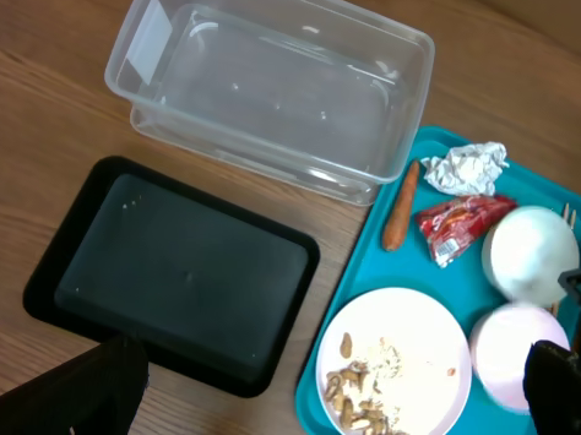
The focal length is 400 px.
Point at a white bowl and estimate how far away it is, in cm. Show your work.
Location: (530, 245)
Edges: (498, 223), (556, 281)
Size in pixels = sqrt((556 - 498)^2 + (281 - 223)^2) = 82 px
Actual size: about 10.2 cm
Distance = focal length * actual size / size in pixels = 400 * 10.2 / 82 = 49.8 cm
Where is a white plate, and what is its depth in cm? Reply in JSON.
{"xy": [394, 314], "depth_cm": 48.3}
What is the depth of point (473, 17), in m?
0.59
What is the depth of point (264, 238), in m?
0.48
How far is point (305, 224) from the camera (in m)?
0.50
